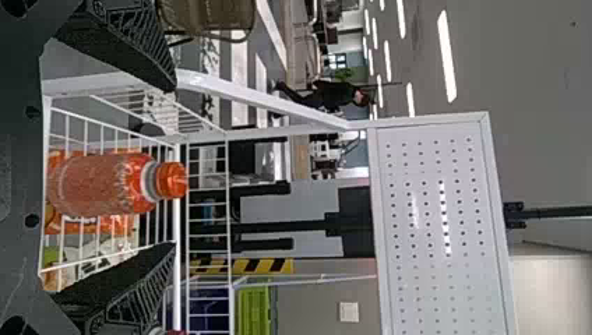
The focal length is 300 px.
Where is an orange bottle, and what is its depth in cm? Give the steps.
Location: (116, 184)
Opposite edges: (115, 154), (119, 214)
Apparent span = √((119 − 115)² + (214 − 154)²) = 60 px
Actual span ≈ 6.1 cm
Distance from the camera = focal length × actual span ÷ apparent span = 300 × 6.1 ÷ 60 = 30.5 cm
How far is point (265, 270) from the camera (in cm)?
208.9
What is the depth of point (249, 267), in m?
2.137
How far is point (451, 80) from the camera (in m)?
3.893
